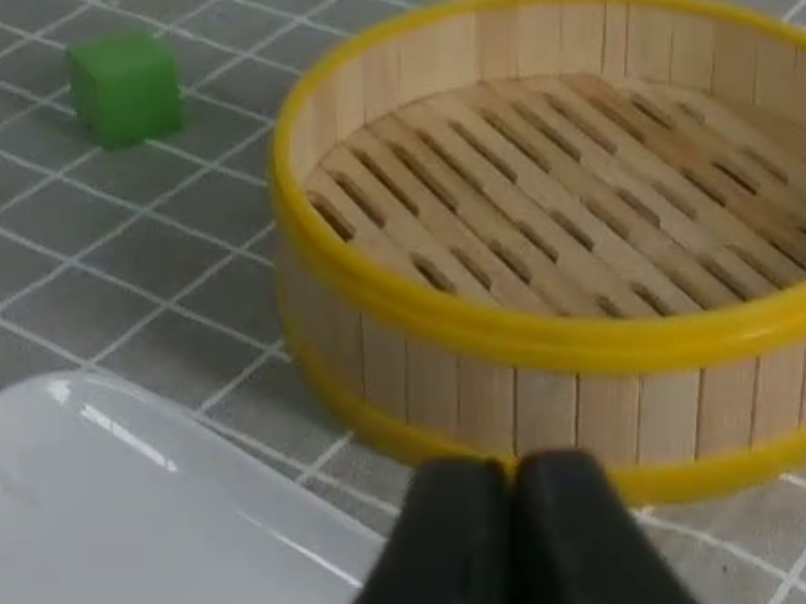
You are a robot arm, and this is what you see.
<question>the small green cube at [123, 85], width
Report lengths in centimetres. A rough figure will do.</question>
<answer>5</answer>
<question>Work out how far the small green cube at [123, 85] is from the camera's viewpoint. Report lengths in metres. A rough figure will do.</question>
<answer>0.67</answer>
